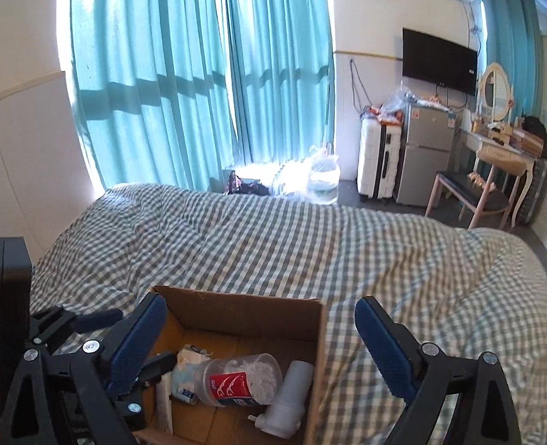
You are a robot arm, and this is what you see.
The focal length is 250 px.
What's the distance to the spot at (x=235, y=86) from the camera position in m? 1.97 metres
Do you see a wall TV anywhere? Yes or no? yes
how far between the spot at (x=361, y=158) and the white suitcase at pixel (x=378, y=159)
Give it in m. 0.21 metres
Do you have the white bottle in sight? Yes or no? yes
